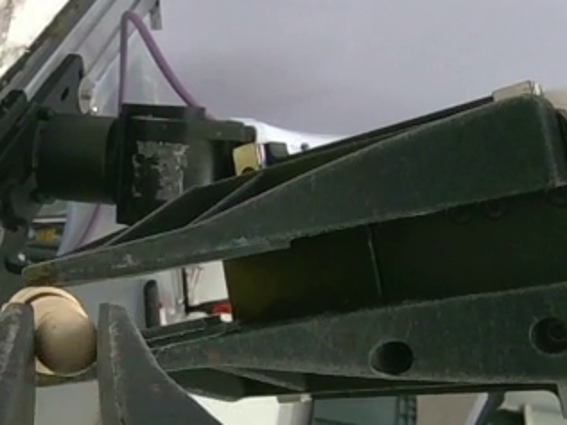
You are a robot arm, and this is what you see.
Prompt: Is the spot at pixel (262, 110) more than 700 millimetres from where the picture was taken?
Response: yes

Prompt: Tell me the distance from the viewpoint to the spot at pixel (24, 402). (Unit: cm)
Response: 10.6 centimetres

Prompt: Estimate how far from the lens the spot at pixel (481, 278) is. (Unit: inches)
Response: 7.7 inches

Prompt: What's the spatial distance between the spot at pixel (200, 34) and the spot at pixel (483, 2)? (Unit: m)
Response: 0.268 metres

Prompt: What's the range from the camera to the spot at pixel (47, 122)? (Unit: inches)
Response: 20.6 inches

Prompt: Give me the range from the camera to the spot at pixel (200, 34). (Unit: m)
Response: 0.812 metres

